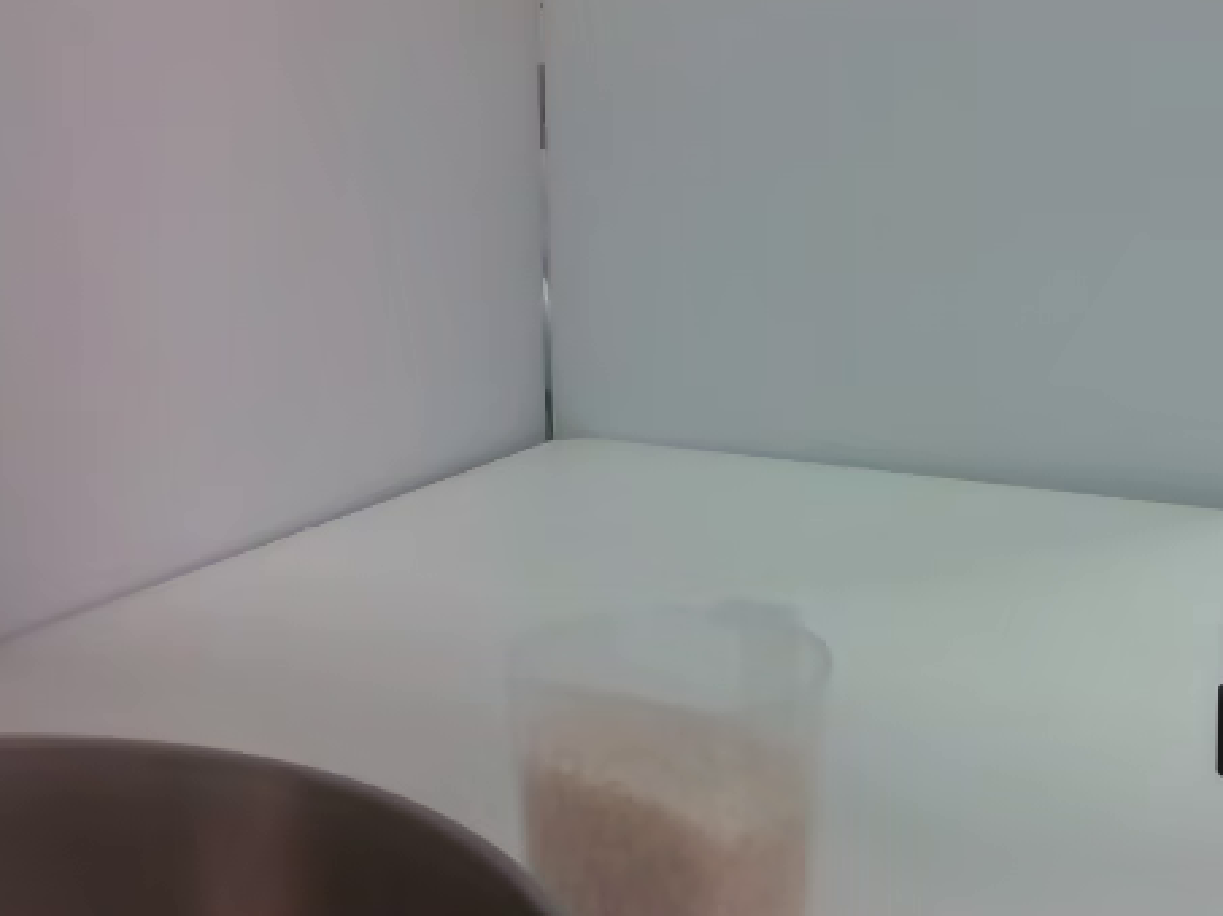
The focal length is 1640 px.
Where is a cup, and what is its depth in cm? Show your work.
Location: (670, 814)
Edge pixels: (522, 821), (811, 821)
Size in pixels = 811 − 522 = 289 px
Real size ≈ 6.0 cm
Distance from the camera = focal length × real size ÷ size in pixels = 1640 × 6.0 ÷ 289 = 34.0 cm
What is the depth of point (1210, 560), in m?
0.716
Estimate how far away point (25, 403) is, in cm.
59.1
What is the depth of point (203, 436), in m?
0.675
